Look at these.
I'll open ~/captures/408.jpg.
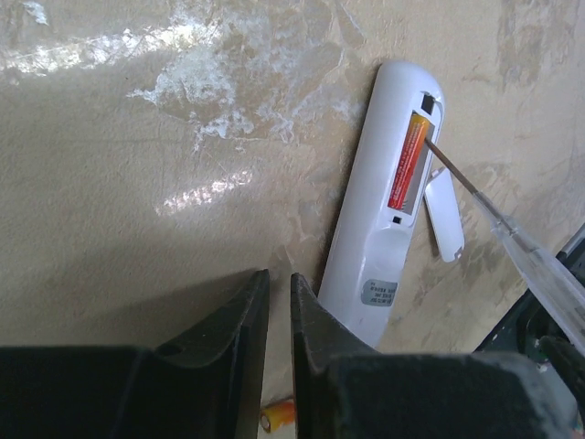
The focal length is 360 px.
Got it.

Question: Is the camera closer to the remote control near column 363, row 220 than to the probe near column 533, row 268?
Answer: No

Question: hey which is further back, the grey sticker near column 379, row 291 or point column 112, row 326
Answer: The grey sticker near column 379, row 291

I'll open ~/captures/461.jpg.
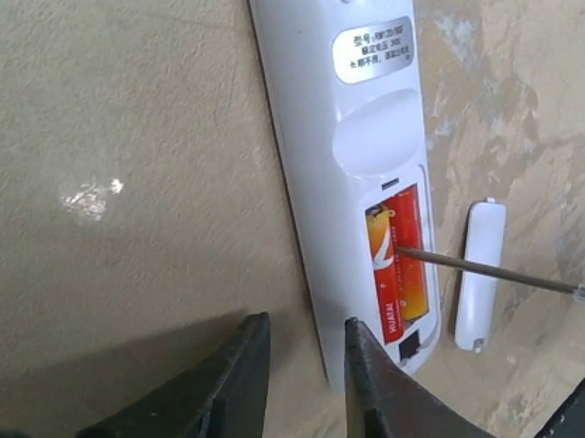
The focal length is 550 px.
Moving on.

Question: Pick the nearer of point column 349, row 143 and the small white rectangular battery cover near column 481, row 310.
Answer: Point column 349, row 143

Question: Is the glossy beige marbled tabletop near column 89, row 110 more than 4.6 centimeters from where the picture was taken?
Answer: Yes

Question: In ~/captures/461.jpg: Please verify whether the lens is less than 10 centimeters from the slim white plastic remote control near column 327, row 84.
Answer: No

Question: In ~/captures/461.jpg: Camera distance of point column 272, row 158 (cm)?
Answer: Around 15 centimeters

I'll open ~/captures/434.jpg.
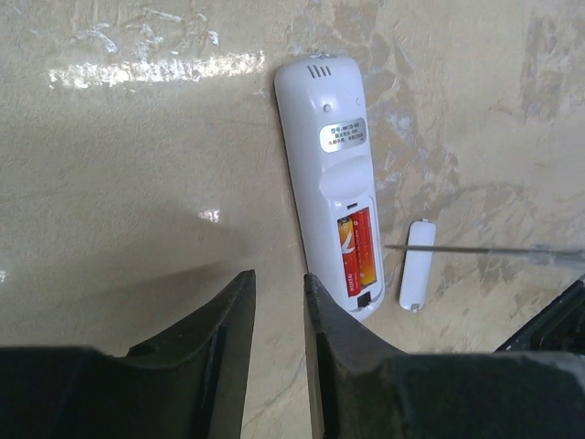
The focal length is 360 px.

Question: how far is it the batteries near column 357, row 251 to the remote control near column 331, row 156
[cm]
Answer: Around 5 centimeters

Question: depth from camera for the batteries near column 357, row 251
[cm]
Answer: Around 18 centimeters

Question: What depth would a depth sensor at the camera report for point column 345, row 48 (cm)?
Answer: Around 18 centimeters

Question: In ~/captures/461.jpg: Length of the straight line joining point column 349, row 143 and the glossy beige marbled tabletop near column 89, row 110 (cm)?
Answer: Around 6 centimeters

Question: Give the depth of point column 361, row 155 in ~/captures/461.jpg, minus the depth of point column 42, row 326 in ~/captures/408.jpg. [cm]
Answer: 3 centimeters

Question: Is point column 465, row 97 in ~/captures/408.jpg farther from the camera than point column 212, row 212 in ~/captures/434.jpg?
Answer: Yes

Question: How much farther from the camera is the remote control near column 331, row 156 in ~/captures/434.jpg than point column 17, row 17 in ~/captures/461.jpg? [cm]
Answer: 6 centimeters

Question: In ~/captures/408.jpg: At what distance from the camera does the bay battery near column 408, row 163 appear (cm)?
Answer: Around 16 centimeters

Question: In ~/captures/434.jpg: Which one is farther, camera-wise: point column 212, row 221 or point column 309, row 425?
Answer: Point column 309, row 425

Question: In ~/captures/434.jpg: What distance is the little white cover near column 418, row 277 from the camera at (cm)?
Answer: Around 24 centimeters

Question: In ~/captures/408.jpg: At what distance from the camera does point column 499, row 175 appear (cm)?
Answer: Around 27 centimeters

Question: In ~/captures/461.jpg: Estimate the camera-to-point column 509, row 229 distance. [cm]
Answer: Around 24 centimeters

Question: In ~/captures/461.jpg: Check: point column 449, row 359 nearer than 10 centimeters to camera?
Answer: No

